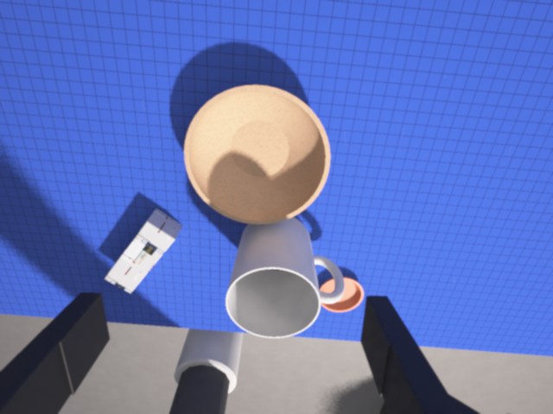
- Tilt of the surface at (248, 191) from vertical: 55 degrees
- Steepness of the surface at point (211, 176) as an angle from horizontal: 47 degrees
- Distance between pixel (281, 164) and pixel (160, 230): 0.143 metres
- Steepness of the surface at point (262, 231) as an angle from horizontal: 88 degrees
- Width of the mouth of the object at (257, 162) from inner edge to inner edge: 0.122 metres
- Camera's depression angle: 62 degrees
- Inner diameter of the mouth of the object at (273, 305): 0.082 metres
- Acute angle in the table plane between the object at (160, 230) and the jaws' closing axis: 52 degrees
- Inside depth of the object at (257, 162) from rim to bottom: 0.035 metres
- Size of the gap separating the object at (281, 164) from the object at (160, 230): 0.063 metres
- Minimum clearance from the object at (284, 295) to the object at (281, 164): 0.008 metres
